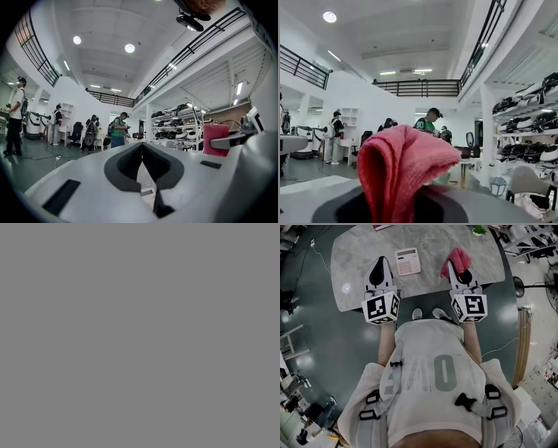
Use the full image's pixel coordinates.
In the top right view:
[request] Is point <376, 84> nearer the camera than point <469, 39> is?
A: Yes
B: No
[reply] B
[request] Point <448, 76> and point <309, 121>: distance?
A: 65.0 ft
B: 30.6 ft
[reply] B
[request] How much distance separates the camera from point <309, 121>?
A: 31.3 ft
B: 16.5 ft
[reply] B
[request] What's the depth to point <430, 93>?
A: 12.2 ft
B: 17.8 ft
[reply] B
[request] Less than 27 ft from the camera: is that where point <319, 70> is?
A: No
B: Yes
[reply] B
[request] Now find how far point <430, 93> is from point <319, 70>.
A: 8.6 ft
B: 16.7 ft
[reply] B
